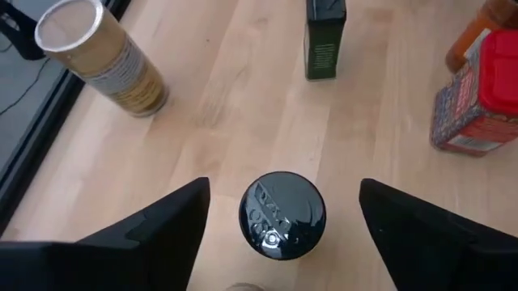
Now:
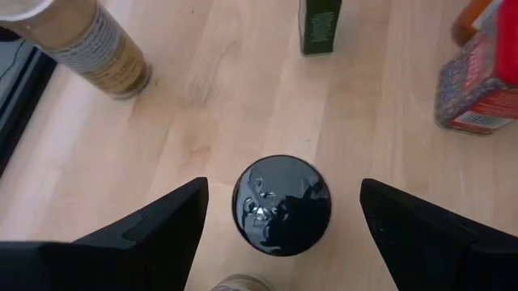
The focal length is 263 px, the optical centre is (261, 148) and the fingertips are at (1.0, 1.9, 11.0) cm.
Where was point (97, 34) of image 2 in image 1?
[125, 61]
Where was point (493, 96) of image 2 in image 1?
[479, 122]
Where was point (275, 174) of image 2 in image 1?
[279, 189]
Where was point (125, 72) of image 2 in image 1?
[146, 93]
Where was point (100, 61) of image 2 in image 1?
[125, 84]
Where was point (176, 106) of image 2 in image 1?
[189, 124]
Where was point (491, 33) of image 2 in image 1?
[476, 65]
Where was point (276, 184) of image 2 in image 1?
[279, 199]
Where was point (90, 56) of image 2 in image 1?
[117, 80]
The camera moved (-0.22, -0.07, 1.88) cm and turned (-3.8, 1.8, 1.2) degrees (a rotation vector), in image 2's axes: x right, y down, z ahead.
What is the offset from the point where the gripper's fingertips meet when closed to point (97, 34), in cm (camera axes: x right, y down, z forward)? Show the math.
Match in image 1: (125, 61)
Lens distortion: small
Corrected for the turn = (125, 61) rotated by (3.8, -1.8, -1.2) degrees = (109, 43)
Shift in x = 109 − 97 = 12 px
Pixels from centre = 109 − 261 = -152 px
Depth = (focal length × move right − pixels from centre × move ahead) / shift = (263 × (-0.22) − (-152) × 1.88) / 12 = (-57.86 − (-285.76)) / 12 = 227.9 / 12 = 19.0 cm
Right of the camera ≈ -12.0 cm
Down from the camera ≈ -8.3 cm
Offset = (right, down, depth) − fingertips = (-12.0, -8.3, 19.0) − (1.0, 1.9, 11.0) = (-13.0, -10.2, 8.0) cm
Between the fingers? no
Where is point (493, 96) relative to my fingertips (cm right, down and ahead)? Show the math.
Match in image 1: (479, 122)
Lens distortion: small
Corrected for the turn = (479, 122) rotated by (3.8, -1.8, -1.2) degrees = (467, 101)
Shift in x = 467 − 493 = -26 px
Pixels from centre = 467 − 261 = 206 px
Depth = (focal length × move right − pixels from centre × move ahead) / shift = (263 × (-0.22) − 206 × 1.88) / (-26) = (-57.86 − 387.28) / (-26) = -445.14 / (-26) = 17.1 cm
Right of the camera ≈ 15.3 cm
Down from the camera ≈ -3.4 cm
Offset = (right, down, depth) − fingertips = (15.3, -3.4, 17.1) − (1.0, 1.9, 11.0) = (14.3, -5.3, 6.1) cm
Between the fingers? no
